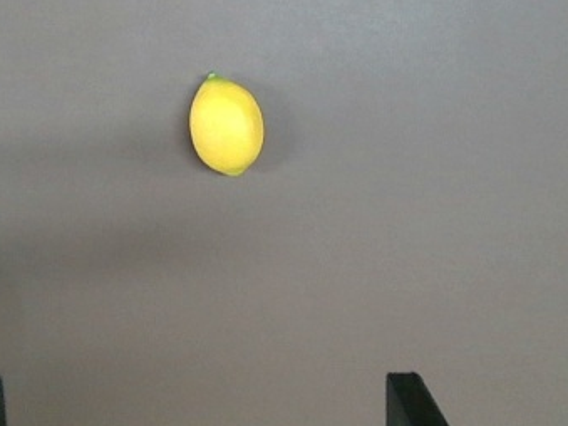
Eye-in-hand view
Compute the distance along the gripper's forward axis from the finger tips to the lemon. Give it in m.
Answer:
0.398 m
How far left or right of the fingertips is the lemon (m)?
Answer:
right 0.005 m
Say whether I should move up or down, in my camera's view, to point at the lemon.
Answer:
up
